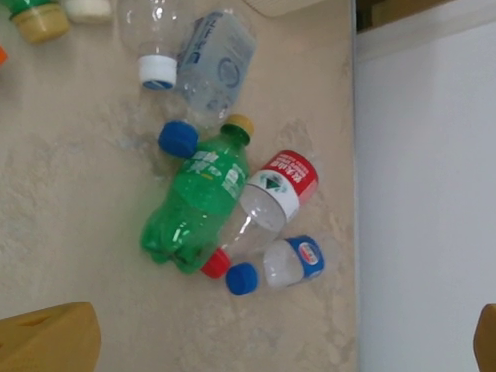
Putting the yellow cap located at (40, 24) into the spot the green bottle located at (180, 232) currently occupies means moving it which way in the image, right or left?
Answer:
right
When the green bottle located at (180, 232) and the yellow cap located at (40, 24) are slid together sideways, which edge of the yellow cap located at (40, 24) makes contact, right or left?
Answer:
right
